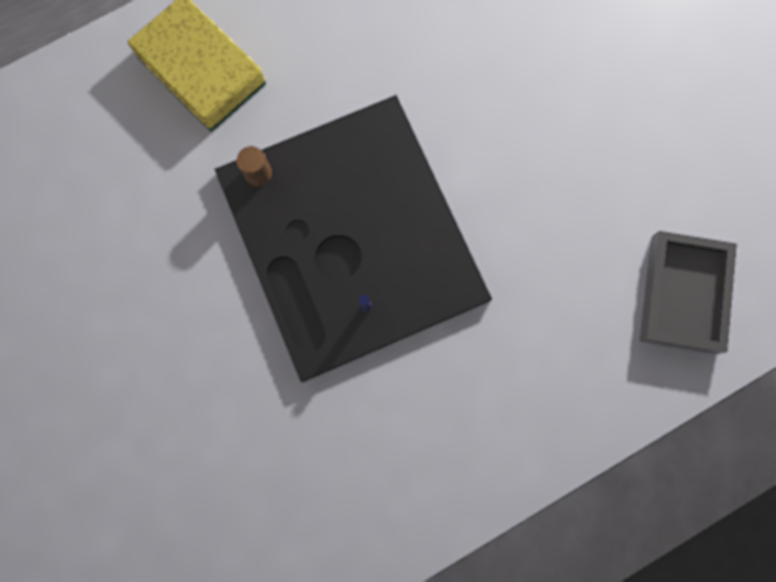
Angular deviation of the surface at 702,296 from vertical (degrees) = 90
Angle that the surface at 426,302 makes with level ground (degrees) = 0
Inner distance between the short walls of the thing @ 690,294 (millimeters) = 69
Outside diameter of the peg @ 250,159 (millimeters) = 20
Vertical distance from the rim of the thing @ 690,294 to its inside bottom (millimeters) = 11
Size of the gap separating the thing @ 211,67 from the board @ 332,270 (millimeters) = 33
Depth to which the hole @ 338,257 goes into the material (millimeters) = 8
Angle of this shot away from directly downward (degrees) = 11
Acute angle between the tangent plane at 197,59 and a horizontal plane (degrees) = 0
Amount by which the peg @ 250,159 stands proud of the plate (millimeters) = 30
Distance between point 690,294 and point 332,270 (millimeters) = 265
